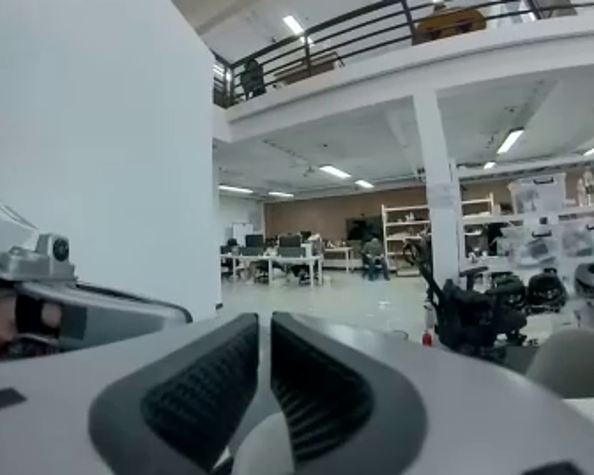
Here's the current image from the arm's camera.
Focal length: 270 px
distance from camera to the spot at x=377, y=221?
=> I'd say 5.40 m.
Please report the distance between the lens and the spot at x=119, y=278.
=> Approximately 0.68 m.
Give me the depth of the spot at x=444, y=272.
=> I'd estimate 2.13 m.
